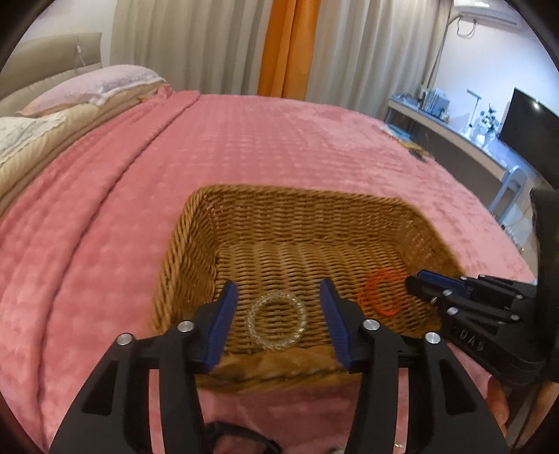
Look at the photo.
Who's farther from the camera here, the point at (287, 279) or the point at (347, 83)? The point at (347, 83)
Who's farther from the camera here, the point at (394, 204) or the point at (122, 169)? The point at (122, 169)
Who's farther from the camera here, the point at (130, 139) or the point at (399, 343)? The point at (130, 139)
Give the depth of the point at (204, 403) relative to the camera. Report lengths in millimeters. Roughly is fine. 117 mm
